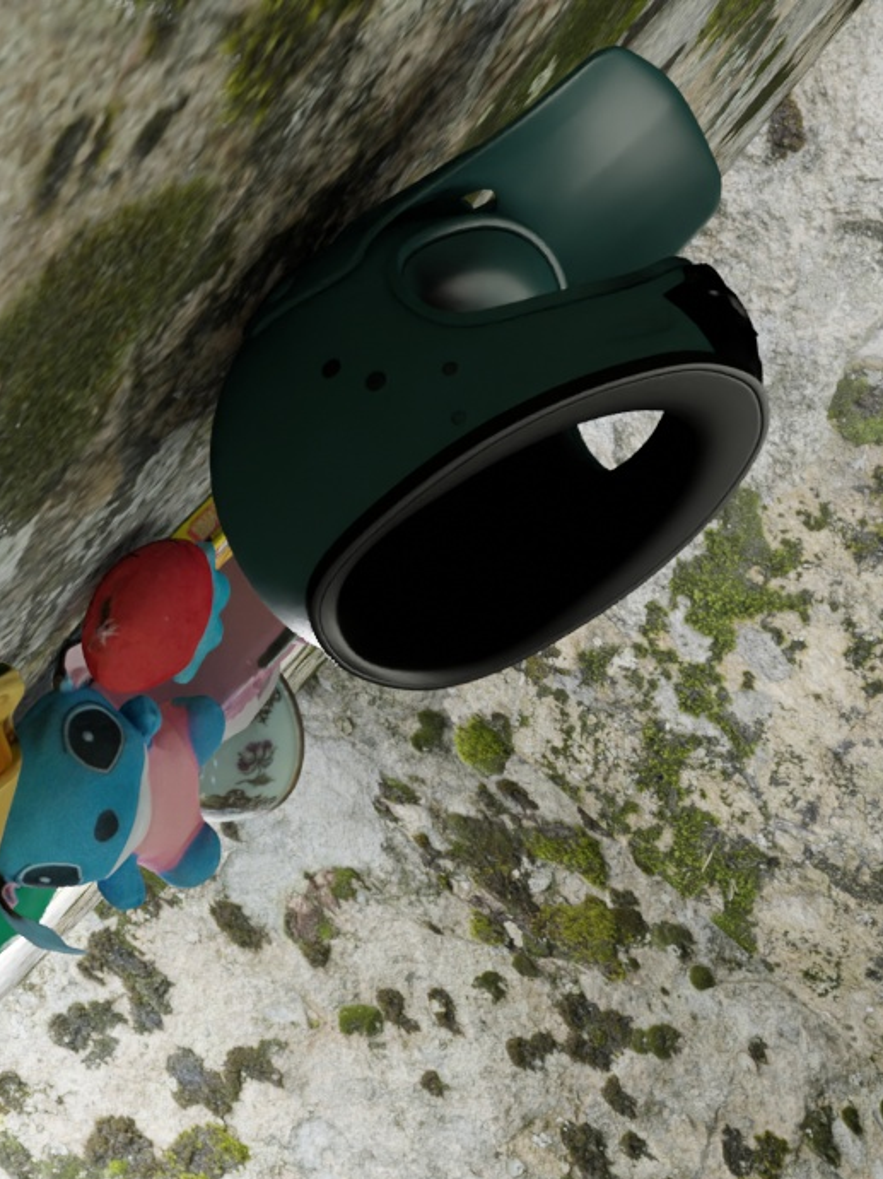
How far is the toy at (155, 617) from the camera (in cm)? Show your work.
Endpoints: (155, 541), (155, 688)
Real size: about 8.4 cm
Apparent size = 688 - 541 = 147 px
Focal length: about 1570 px
Depth = focal length * real size / apparent size = 1570 * 8.4 / 147 = 89.7 cm
